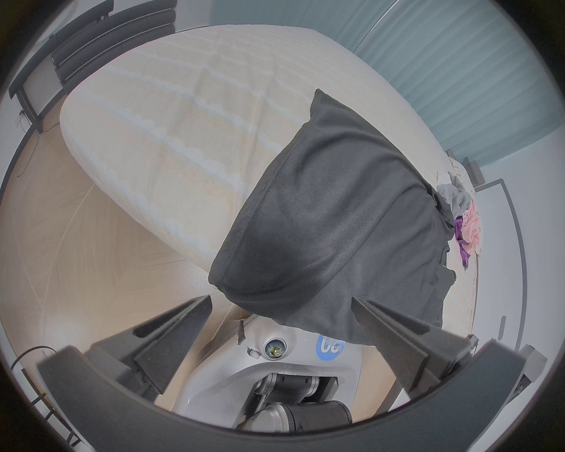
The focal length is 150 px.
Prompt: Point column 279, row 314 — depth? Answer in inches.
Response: 6.3 in

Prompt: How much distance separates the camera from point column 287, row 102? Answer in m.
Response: 0.210 m

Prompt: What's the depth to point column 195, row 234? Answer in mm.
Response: 138 mm

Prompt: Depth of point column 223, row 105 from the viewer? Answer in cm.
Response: 16.8 cm

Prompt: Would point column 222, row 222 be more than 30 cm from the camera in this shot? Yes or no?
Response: no

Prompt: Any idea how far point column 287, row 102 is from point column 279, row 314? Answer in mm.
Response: 310 mm

